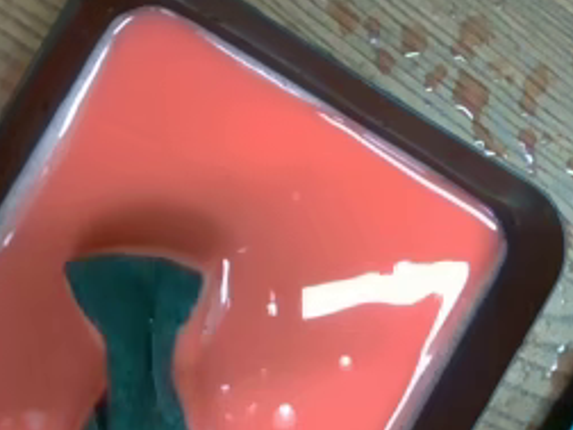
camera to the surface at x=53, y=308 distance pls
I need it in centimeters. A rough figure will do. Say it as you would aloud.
twenty-seven centimetres

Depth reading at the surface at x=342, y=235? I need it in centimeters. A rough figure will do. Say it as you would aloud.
twenty-eight centimetres

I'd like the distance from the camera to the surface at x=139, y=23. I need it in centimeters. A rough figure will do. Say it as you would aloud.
twenty-seven centimetres

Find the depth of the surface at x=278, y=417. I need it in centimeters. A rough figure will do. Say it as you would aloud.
twenty-eight centimetres

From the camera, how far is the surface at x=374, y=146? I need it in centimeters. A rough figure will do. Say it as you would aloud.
twenty-eight centimetres

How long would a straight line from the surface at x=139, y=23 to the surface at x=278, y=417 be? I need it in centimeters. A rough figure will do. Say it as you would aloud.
sixteen centimetres

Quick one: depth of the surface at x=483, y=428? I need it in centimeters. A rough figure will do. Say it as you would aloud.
thirty centimetres

